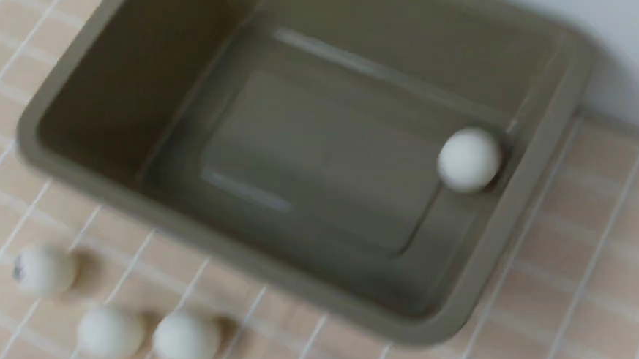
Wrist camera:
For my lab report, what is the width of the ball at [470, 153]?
Approx. 46 millimetres
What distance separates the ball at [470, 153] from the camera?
Approx. 441 millimetres
